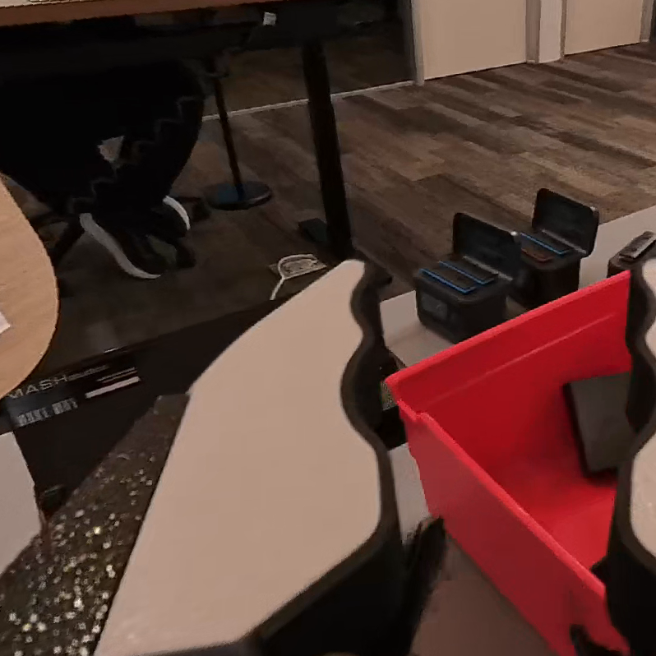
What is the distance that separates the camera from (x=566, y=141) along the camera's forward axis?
9.976 ft

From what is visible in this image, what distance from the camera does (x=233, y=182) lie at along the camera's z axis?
9.180 ft

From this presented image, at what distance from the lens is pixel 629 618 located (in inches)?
2.73

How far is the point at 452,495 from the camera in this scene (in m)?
0.343

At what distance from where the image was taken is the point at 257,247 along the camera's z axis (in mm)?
2437

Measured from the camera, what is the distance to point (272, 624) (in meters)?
0.068

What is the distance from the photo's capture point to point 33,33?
1.456 meters

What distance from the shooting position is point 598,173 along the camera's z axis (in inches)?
105.04
